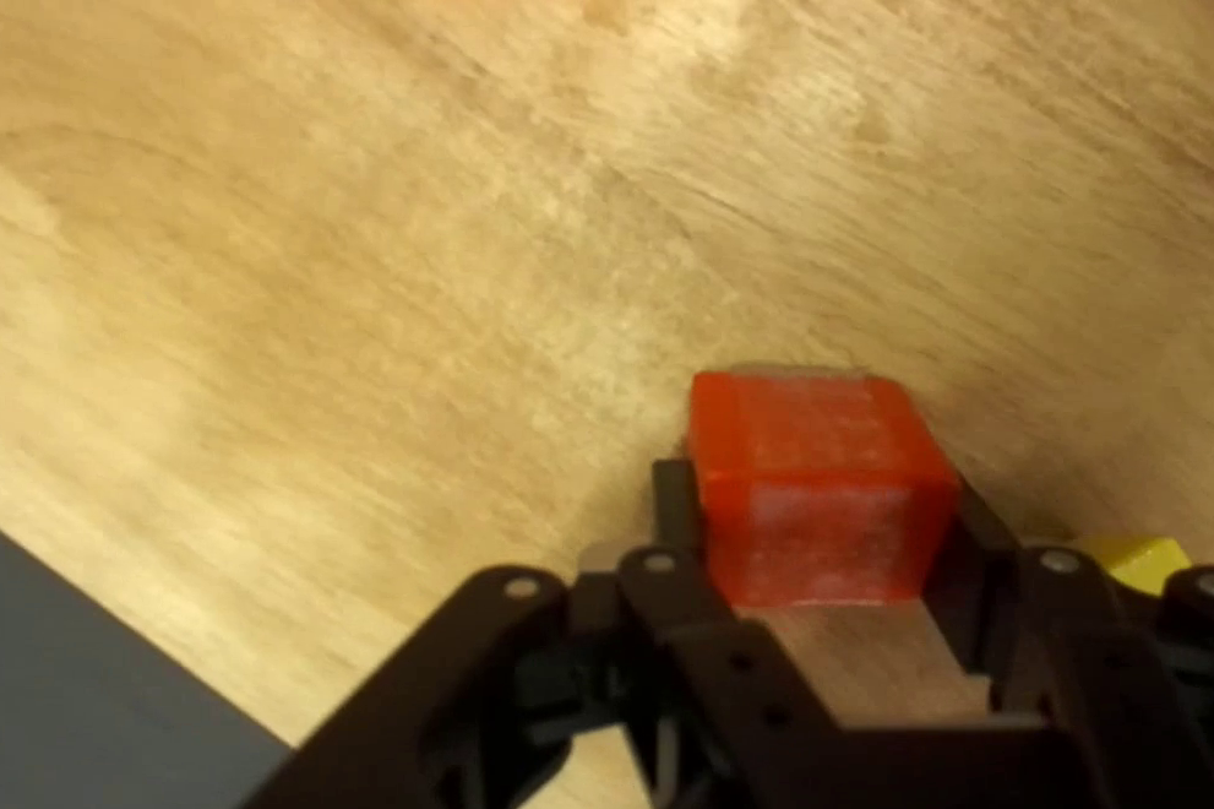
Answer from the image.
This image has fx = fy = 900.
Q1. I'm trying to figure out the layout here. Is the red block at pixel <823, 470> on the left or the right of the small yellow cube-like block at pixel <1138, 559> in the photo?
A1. left

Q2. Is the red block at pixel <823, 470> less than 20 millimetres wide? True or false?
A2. false

